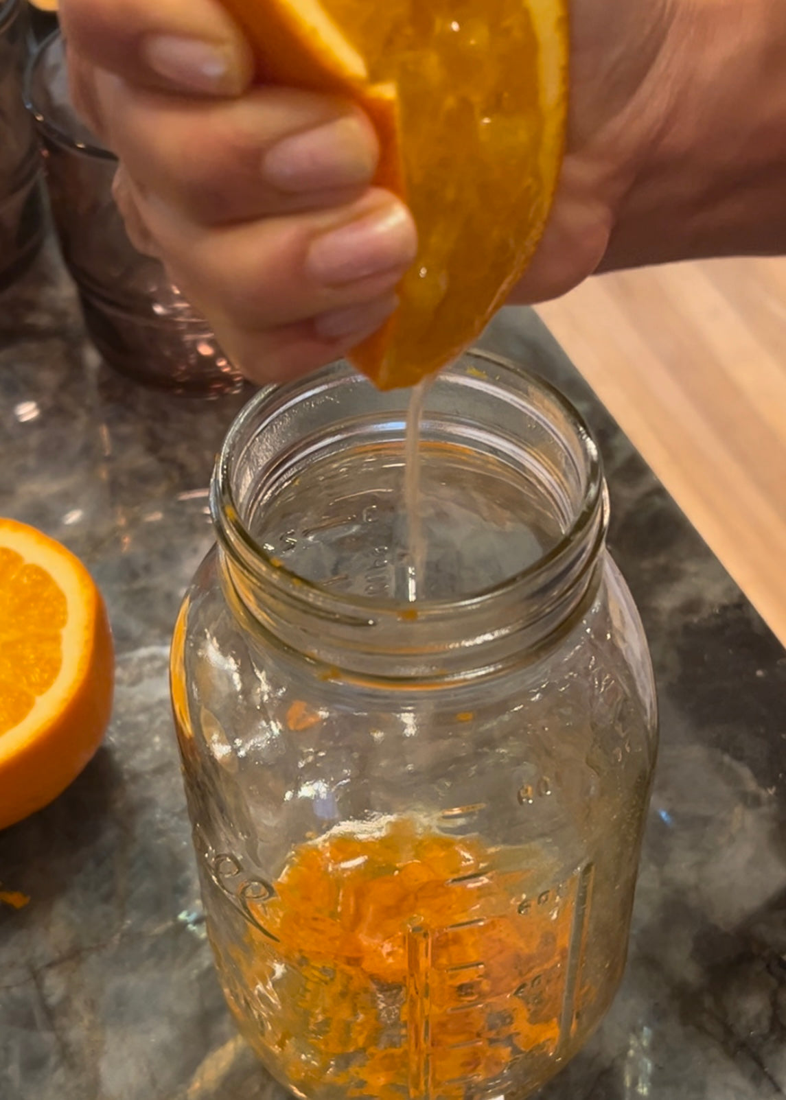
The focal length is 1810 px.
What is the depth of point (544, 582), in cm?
31.2
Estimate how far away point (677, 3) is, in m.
0.372
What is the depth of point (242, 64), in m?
0.278
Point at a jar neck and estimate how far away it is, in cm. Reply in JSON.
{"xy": [399, 624], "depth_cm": 30.8}
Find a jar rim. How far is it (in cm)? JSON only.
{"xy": [388, 606], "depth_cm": 30.7}
